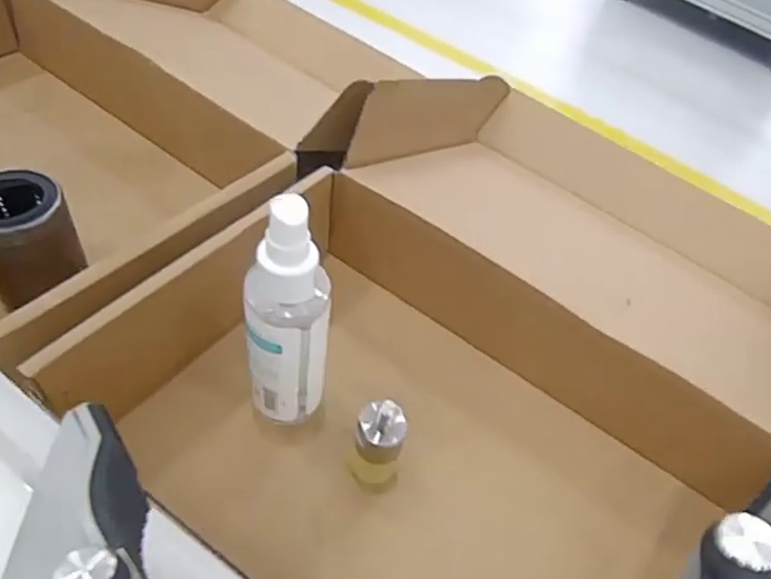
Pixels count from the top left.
[request] What's the minimum gripper opening that fits around the spray bottle?
Options: 0.038 m | 0.155 m | 0.061 m | 0.097 m
[reply] 0.038 m
[request] So how far is the spray bottle at column 286, row 319 from the bushing at column 14, row 232?
Options: 0.068 m | 0.155 m | 0.103 m
[reply] 0.155 m
